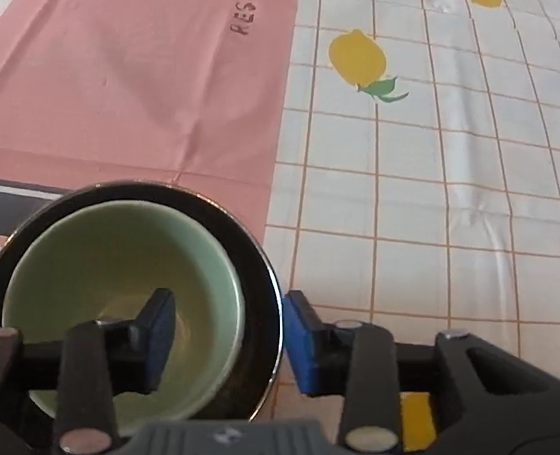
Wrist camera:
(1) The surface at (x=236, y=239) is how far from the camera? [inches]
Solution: 6.9 inches
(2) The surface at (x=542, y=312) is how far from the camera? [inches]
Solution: 11.0 inches
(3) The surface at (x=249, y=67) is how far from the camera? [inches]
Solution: 14.2 inches
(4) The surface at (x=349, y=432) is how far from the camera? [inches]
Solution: 2.5 inches
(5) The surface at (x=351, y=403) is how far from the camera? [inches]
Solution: 2.8 inches
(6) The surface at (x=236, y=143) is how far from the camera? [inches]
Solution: 12.9 inches
